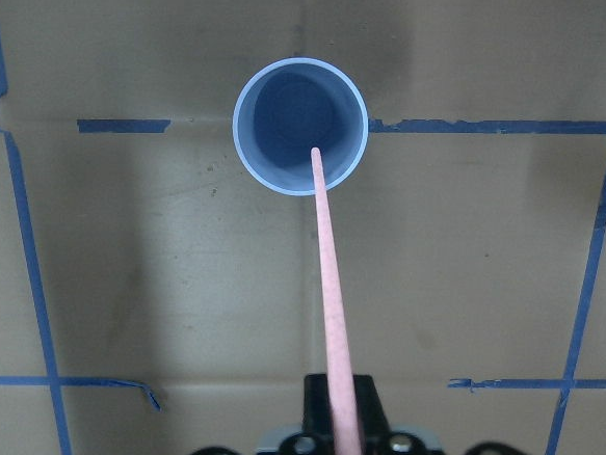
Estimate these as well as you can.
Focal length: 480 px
[request] Estimate the distance between the camera and point 495,342.
[reply] about 0.440 m
[request] Depth of point 531,253 from the viewer?
[reply] about 0.413 m
[request] Give an estimate of the distance between point 466,311 and point 309,242.
[reply] about 0.155 m
